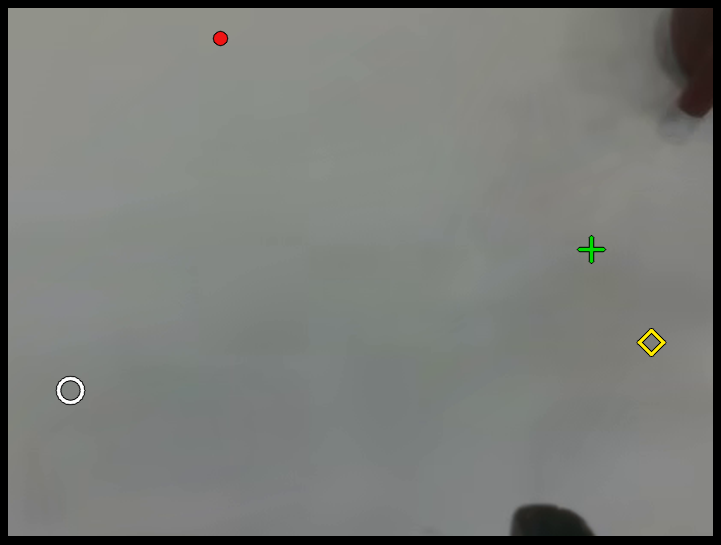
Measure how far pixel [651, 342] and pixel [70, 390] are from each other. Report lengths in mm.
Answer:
282 millimeters
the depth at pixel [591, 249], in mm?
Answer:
545 millimeters
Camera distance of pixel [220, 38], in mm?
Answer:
599 millimeters
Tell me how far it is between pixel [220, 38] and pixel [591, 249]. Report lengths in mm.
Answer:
236 millimeters
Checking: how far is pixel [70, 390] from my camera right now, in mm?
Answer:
495 millimeters
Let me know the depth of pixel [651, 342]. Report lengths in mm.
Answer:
522 millimeters
